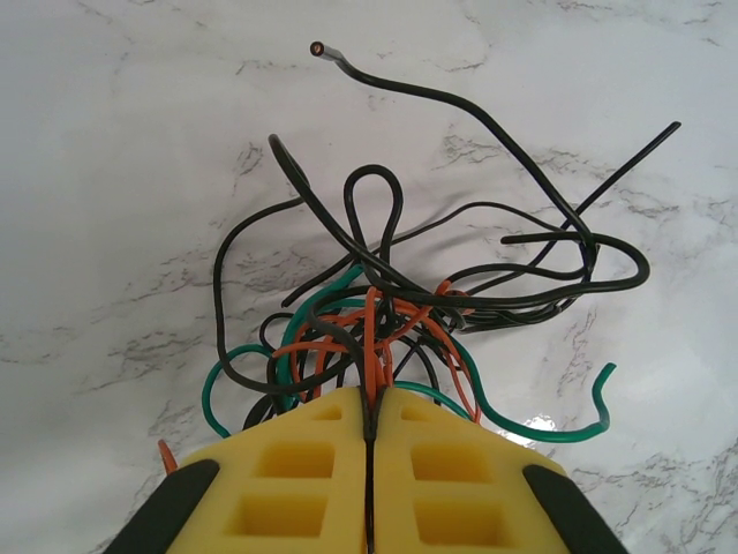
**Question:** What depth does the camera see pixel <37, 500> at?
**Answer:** 14.9 centimeters

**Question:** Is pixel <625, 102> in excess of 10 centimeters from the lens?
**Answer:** Yes

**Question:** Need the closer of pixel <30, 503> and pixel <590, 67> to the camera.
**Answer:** Pixel <30, 503>

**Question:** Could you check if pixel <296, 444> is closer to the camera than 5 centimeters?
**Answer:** No

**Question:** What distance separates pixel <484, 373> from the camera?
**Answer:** 18.9 centimeters

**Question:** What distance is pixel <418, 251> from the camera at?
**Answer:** 18.7 centimeters

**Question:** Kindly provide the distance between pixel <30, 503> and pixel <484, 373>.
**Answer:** 17.0 centimeters

